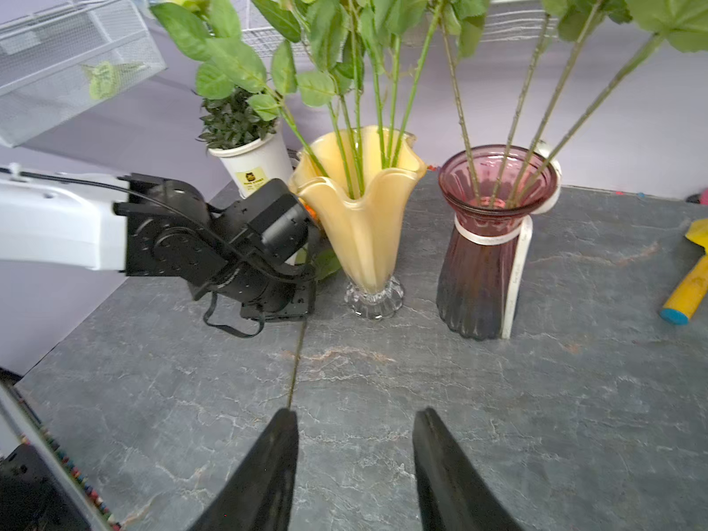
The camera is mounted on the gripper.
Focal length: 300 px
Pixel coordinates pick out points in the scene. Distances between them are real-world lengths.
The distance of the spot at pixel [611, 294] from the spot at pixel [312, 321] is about 42.3 centimetres.
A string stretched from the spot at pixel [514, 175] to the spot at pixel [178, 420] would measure 50.6 centimetres.
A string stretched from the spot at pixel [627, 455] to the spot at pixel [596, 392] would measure 5.7 centimetres.
